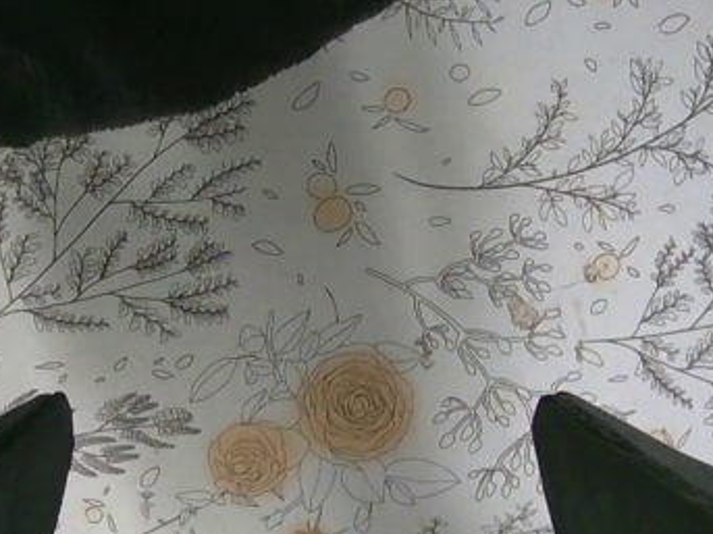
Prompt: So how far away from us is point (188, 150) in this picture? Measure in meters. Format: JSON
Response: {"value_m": 0.265}

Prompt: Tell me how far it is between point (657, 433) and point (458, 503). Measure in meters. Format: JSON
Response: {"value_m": 0.073}

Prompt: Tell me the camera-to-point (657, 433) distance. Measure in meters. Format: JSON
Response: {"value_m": 0.285}

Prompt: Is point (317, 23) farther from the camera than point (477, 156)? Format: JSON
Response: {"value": false}

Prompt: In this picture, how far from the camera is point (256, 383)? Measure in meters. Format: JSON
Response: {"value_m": 0.272}

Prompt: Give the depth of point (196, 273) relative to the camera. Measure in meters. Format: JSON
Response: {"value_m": 0.268}

